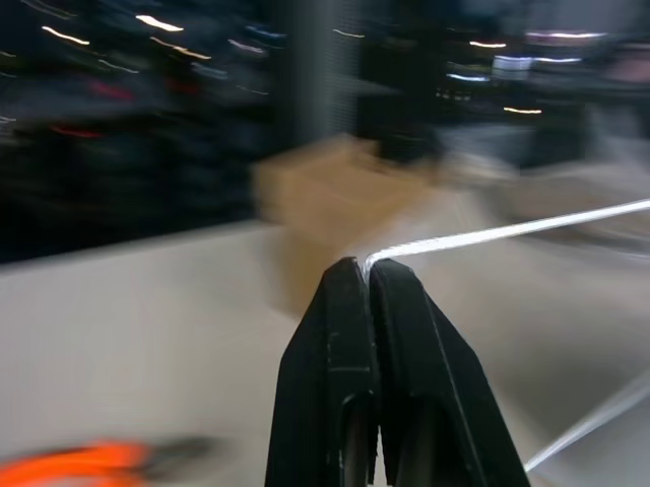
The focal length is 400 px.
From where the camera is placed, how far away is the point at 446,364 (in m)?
0.062

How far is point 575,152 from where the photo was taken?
33.11 inches

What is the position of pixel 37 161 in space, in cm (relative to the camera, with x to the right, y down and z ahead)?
(-63.6, -18.5, 87.4)

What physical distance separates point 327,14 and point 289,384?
88.9 cm

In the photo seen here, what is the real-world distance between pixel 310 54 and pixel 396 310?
0.861 m

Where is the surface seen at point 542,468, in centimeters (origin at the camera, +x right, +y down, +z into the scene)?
(13.1, 13.5, 23.8)

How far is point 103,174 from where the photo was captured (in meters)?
0.906

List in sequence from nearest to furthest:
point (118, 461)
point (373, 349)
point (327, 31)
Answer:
point (373, 349)
point (118, 461)
point (327, 31)

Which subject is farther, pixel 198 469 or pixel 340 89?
pixel 340 89

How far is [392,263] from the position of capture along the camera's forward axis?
3.44 inches

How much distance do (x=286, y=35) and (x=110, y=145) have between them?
1.527 feet

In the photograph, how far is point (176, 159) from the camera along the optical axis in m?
0.933

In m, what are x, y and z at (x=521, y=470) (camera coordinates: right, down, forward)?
(0.026, 0.030, 0.052)

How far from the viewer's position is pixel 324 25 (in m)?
0.810

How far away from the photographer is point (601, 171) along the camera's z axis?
0.754 meters

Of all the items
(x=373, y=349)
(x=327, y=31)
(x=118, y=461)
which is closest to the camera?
(x=373, y=349)

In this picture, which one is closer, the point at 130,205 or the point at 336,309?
the point at 336,309

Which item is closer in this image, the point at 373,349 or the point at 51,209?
the point at 373,349

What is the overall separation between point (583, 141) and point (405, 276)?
958mm

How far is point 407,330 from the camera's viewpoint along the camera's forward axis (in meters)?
0.067

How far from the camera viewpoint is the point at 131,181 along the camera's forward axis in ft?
3.013

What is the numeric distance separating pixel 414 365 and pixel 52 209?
1.034m

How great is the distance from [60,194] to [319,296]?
3.318 ft
